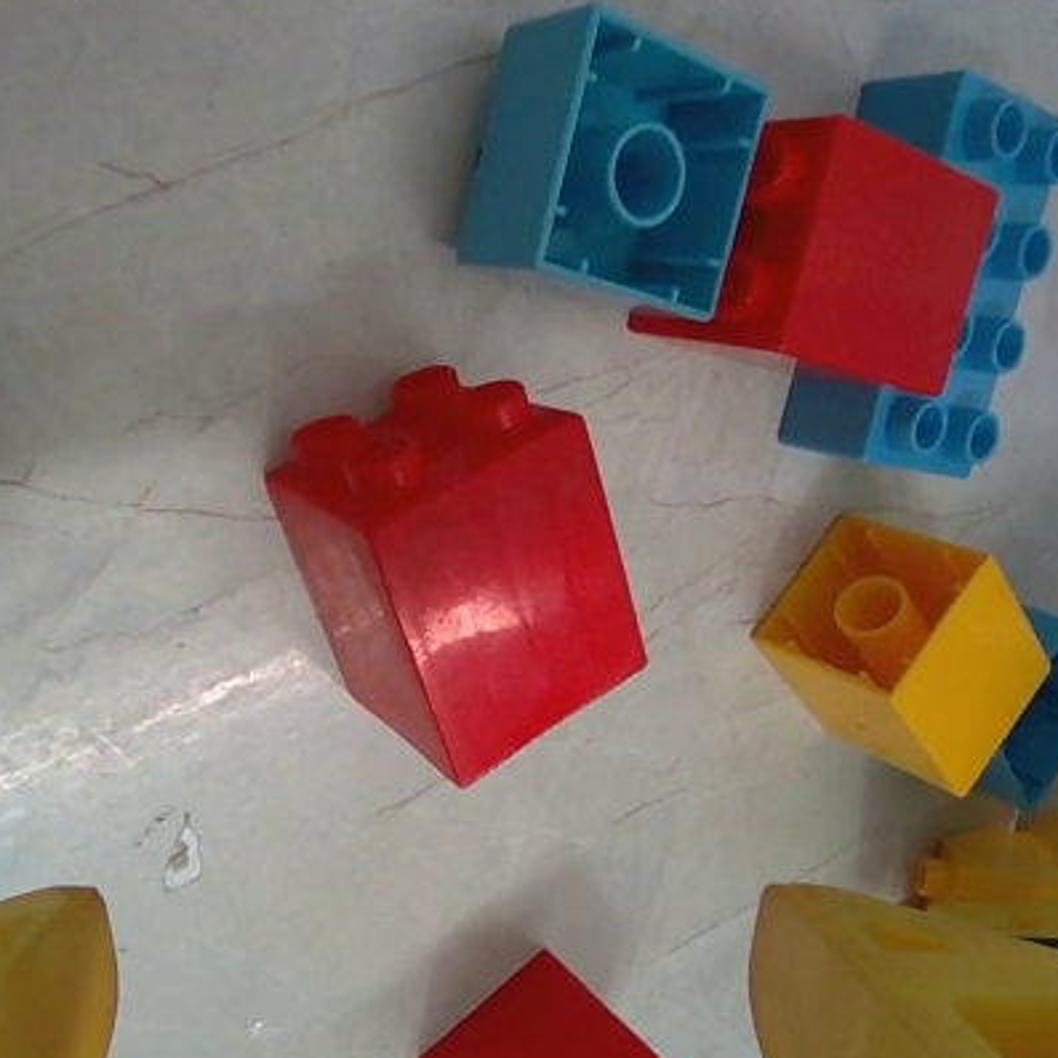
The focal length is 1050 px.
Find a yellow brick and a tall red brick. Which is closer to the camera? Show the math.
Yellow brick: pixel (899, 646), depth ≈ 18.1 cm
Tall red brick: pixel (451, 566), depth ≈ 12.2 cm
Compare the depths: 12.2 < 18.1
Closer to the camera: tall red brick
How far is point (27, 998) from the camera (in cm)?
7.5
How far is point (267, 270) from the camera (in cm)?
13.5
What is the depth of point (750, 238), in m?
0.14
